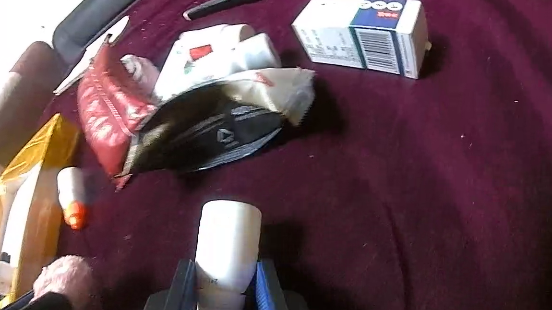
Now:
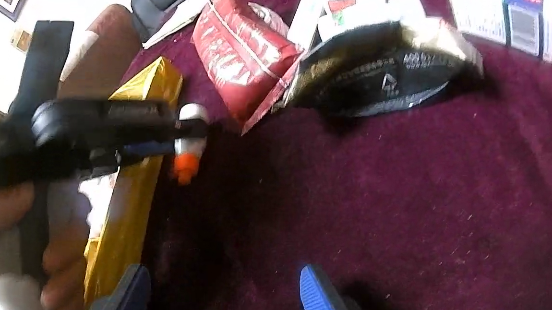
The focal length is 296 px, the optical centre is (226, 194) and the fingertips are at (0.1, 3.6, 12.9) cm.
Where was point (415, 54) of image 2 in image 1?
[241, 107]
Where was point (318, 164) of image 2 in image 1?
[169, 218]
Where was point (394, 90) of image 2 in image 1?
[233, 141]
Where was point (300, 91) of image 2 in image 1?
[138, 159]
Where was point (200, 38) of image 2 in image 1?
[81, 98]
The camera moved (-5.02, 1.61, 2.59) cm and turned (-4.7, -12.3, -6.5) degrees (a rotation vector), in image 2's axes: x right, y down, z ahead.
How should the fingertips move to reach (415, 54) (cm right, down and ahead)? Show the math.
In image 1: (241, 107)
Lens distortion: too large to triangulate
Estimated depth ~ 11.2 cm
Right of the camera ~ 9.4 cm
Down from the camera ~ -6.9 cm
Offset = (right, down, depth) - fingertips = (9.4, -6.9, 11.2) - (0.1, 3.6, 12.9) = (9.3, -10.5, -1.7) cm
Would closing now pinch that exact spot? no
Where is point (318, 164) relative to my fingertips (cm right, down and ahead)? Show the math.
In image 1: (169, 218)
Lens distortion: small
Corrected for the turn = (169, 218) rotated by (4.7, 12.3, 6.5) degrees = (232, 191)
Shift in x = 232 - 318 = -86 px
Pixels from centre = 232 - 226 = 6 px
Depth = (focal length * move right - pixels from centre * move ahead) / shift = (296 * (-5.02) - 6 * 2.59) / (-86) = (-1485.92 - 15.54) / (-86) = -1501.46 / (-86) = 17.5 cm
Right of the camera ~ 5.7 cm
Down from the camera ~ -1.8 cm
Offset = (right, down, depth) - fingertips = (5.7, -1.8, 17.5) - (0.1, 3.6, 12.9) = (5.6, -5.4, 4.6) cm
Would closing now pinch that exact spot? no
